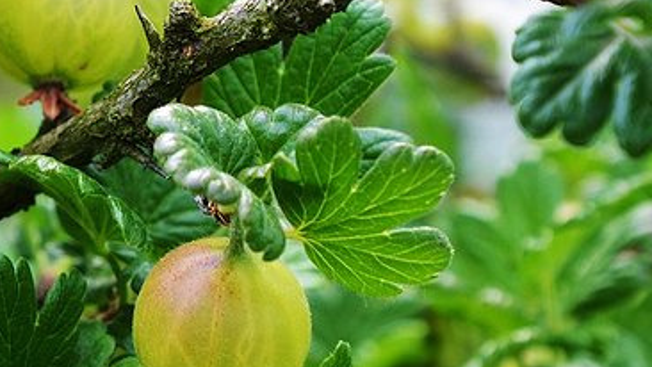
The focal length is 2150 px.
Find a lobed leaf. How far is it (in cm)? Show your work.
Pixel: (364, 207)
Opposite edges: (291, 148), (440, 271)
Size in the image = sqrt((440 - 291)^2 + (271 - 148)^2) = 193 px
True size: about 2.0 cm
Distance = focal length * true size / size in the image = 2150 * 2.0 / 193 = 22.3 cm
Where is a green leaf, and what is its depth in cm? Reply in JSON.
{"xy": [627, 84], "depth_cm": 20.8}
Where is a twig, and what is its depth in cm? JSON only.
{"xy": [198, 61], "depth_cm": 22.5}
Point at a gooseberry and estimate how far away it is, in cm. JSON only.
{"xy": [81, 11], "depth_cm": 24.6}
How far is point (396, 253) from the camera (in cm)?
22.4
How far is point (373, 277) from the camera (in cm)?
22.7
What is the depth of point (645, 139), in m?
0.21
